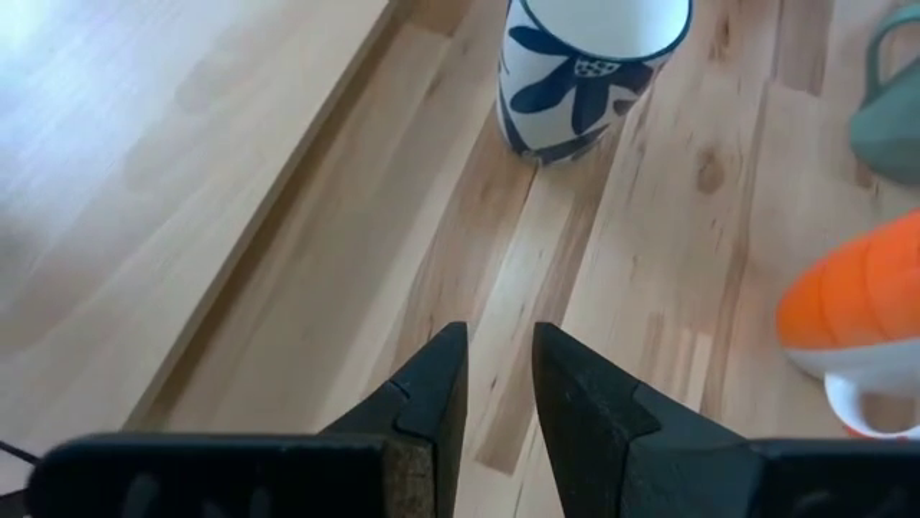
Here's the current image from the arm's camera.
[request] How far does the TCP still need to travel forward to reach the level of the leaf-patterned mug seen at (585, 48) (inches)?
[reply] 4.7 inches.
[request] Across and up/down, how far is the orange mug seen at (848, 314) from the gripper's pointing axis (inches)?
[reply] Right: 6.7 inches and down: 1.6 inches.
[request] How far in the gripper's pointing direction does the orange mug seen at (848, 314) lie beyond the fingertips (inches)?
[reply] 3.9 inches.
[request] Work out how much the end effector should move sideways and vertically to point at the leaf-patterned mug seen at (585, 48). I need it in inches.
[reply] Right: 1.6 inches and up: 2.9 inches.
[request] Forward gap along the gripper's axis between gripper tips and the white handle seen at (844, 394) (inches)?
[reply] 3.9 inches.
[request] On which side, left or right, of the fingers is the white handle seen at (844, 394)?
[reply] Right.
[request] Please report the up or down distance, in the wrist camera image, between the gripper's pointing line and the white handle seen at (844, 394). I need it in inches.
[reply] Down: 3.3 inches.
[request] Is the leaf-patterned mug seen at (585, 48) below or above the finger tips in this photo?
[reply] Above.
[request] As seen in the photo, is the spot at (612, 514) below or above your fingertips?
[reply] Below.
